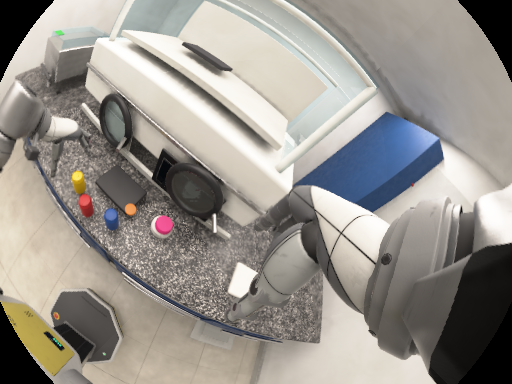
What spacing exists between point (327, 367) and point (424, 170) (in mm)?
1913

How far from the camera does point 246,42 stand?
699 millimetres

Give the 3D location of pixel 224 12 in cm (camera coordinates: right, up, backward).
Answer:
(-19.0, 108.2, -57.7)

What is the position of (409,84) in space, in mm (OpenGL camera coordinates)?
(1669, 1169, -992)

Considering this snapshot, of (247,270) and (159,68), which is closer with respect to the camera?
(159,68)

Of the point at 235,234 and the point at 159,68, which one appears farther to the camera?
the point at 235,234

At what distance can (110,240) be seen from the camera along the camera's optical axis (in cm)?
45.8

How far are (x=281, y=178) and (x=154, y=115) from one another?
1.770ft

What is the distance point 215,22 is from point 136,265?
134.3 cm

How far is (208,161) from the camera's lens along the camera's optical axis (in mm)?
584

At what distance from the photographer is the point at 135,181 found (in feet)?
2.173

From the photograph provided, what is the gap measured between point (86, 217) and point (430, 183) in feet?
7.735

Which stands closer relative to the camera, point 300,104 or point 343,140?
point 300,104

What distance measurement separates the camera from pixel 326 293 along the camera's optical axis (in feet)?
4.221

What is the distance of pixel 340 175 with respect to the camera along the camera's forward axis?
1.897 meters

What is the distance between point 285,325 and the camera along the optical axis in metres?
0.739

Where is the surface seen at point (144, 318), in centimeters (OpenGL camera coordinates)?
(-89.3, -101.3, -85.6)

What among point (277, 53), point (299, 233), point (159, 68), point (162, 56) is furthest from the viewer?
point (277, 53)

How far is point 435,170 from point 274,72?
5.568ft

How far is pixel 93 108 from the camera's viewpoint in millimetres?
606

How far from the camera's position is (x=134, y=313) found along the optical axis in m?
0.827

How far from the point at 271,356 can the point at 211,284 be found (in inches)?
53.54

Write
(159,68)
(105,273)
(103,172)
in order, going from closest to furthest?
(159,68) < (103,172) < (105,273)
